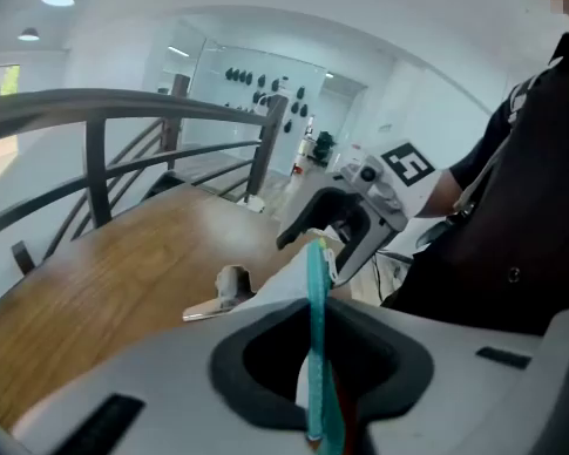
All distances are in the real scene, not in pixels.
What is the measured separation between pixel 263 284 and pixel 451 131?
6.884 feet

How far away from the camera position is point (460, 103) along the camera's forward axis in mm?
962

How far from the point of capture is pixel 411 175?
15.8cm

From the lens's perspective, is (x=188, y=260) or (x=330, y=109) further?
(x=330, y=109)

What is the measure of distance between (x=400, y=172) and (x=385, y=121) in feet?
8.15

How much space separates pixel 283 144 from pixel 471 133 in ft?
10.44

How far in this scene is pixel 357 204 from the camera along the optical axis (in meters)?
0.19

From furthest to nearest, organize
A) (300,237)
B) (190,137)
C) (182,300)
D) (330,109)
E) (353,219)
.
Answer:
(330,109) → (190,137) → (300,237) → (182,300) → (353,219)

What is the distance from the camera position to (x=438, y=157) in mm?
1256

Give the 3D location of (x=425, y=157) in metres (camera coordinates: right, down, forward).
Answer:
(0.166, -0.082, 0.159)

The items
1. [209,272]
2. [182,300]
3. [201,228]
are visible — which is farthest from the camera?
[201,228]

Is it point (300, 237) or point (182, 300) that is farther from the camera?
point (300, 237)

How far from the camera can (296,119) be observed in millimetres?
3150

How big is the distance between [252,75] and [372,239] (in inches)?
166.84

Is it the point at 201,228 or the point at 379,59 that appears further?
the point at 379,59

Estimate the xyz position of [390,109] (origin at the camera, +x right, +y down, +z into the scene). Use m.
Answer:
(1.385, -1.599, 1.798)

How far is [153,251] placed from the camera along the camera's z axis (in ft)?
1.12

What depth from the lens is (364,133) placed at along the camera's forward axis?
2569 mm

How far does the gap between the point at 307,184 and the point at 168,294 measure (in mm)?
299

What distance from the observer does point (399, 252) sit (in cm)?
183.1

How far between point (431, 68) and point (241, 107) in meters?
3.48

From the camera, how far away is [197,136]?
3.66 m

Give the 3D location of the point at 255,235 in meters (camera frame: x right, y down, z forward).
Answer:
(-0.082, 0.021, 0.494)
